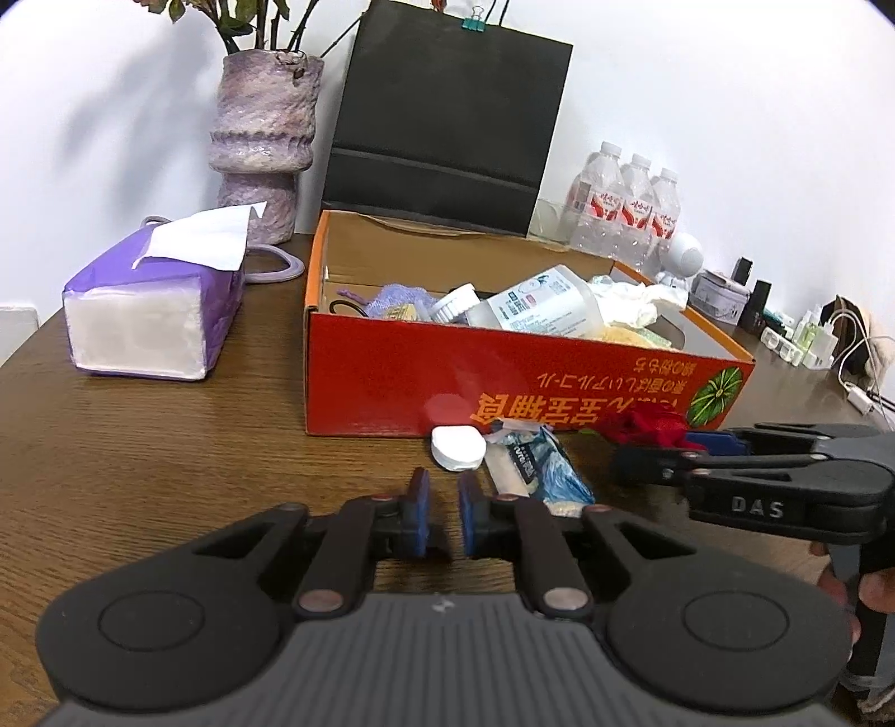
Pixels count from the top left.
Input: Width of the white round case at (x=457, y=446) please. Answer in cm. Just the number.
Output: 2.9
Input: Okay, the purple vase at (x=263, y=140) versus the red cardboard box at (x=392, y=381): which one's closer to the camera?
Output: red cardboard box
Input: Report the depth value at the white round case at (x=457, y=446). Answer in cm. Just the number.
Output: 21.2
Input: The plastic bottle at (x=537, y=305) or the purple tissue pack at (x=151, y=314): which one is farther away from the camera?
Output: plastic bottle
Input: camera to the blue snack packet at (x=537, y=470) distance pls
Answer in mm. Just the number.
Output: 200
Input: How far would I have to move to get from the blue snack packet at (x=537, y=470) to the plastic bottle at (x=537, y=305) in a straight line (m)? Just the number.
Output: 0.115
